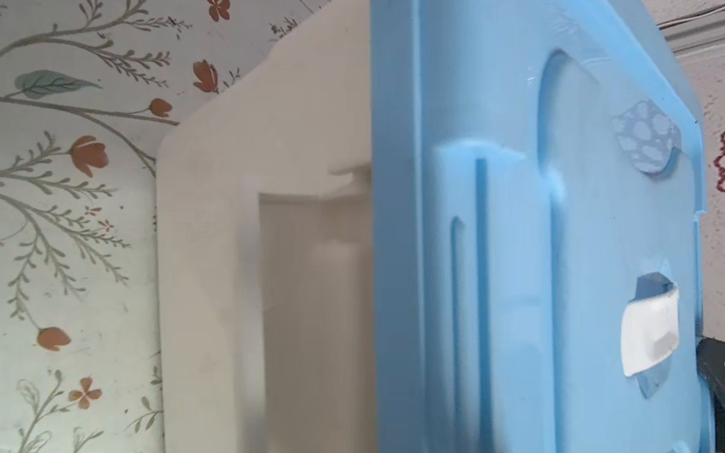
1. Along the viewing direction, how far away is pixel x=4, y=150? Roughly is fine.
178 millimetres.
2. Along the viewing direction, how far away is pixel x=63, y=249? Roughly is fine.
189 millimetres.
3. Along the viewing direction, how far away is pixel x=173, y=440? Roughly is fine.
202 millimetres.
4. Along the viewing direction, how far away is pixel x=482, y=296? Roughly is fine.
90 millimetres.
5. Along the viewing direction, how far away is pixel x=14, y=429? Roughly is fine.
171 millimetres.
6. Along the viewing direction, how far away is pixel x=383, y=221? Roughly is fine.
85 millimetres.
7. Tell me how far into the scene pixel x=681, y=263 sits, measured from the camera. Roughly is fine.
258 millimetres.
